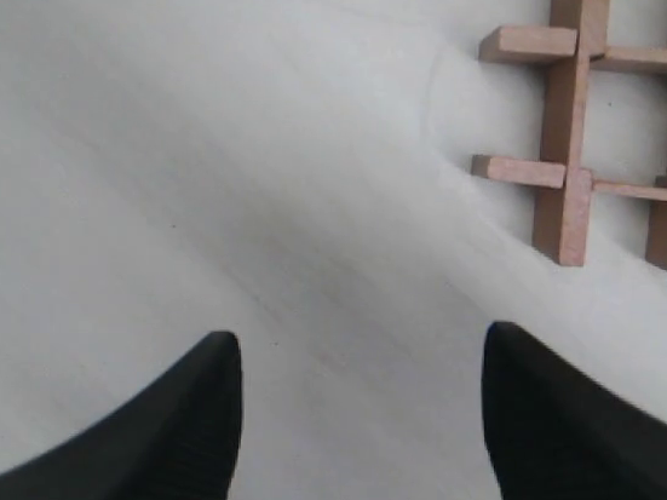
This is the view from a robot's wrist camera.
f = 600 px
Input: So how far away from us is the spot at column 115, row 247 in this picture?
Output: The spot at column 115, row 247 appears at a camera distance of 17.8 centimetres.
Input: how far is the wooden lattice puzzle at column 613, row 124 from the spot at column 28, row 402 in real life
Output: As the crow flies, the spot at column 28, row 402 to the wooden lattice puzzle at column 613, row 124 is 19.2 centimetres.
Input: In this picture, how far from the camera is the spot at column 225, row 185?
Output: The distance between the lens and the spot at column 225, row 185 is 17.4 centimetres.
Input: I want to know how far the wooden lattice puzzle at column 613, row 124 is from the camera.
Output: The camera is separated from the wooden lattice puzzle at column 613, row 124 by 16.6 centimetres.
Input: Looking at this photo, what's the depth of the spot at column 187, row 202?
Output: The distance from the camera to the spot at column 187, row 202 is 17.5 centimetres.
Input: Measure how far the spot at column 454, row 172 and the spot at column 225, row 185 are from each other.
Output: A string stretched from the spot at column 454, row 172 to the spot at column 225, row 185 would measure 6.6 centimetres.
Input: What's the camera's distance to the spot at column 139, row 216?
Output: The range from the camera to the spot at column 139, row 216 is 17.6 centimetres.
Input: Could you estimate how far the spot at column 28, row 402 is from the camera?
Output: The image puts the spot at column 28, row 402 at a depth of 18.8 centimetres.
